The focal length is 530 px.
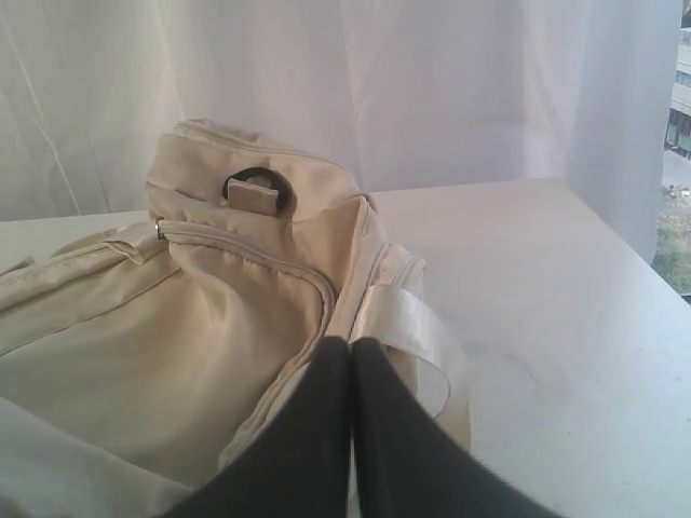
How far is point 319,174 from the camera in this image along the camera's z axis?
0.367 metres

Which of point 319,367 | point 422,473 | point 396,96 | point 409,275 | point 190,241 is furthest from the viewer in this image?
point 396,96

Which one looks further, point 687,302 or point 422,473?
point 687,302

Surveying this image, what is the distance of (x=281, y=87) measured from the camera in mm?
741

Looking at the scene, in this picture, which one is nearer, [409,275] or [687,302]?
[409,275]

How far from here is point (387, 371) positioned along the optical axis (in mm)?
100

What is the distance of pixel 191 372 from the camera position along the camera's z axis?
354 millimetres

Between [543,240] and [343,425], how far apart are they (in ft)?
1.746

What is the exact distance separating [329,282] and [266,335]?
0.184 feet

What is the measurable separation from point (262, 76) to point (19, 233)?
0.385 metres

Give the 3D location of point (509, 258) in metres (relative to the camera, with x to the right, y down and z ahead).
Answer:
(0.169, 0.023, 0.548)

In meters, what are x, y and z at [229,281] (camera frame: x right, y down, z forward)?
(-0.080, 0.031, 0.372)

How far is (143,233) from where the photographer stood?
462mm

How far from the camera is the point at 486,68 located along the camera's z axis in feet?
2.372

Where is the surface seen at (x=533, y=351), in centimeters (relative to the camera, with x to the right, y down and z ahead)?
(14.8, 9.0, 41.7)

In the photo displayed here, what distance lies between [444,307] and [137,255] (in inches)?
10.72

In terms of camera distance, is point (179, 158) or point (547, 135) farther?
point (547, 135)

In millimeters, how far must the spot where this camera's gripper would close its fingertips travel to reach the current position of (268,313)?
249

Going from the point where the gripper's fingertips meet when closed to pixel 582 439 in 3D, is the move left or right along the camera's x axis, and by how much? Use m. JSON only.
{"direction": "right", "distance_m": 0.149}

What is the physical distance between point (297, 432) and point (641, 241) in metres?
0.857

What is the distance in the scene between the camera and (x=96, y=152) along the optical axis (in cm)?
79.2

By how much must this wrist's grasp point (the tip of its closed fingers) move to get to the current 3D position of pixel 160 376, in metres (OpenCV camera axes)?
(-0.125, 0.060, 0.239)

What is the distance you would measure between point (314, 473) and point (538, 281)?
0.474m

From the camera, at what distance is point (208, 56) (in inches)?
28.45

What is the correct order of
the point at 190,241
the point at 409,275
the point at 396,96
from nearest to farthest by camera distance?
the point at 409,275 < the point at 190,241 < the point at 396,96

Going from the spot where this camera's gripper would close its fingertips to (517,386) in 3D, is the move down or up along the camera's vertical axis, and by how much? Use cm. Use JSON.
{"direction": "down", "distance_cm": 7.5}

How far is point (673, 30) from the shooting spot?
0.677 m
